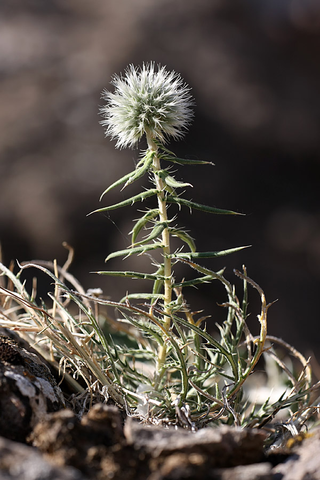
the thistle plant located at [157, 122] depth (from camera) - 28 cm
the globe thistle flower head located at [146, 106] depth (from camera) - 28 cm
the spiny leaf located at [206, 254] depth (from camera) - 27 cm
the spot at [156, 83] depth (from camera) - 29 cm
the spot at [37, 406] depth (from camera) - 25 cm
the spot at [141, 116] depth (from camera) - 28 cm
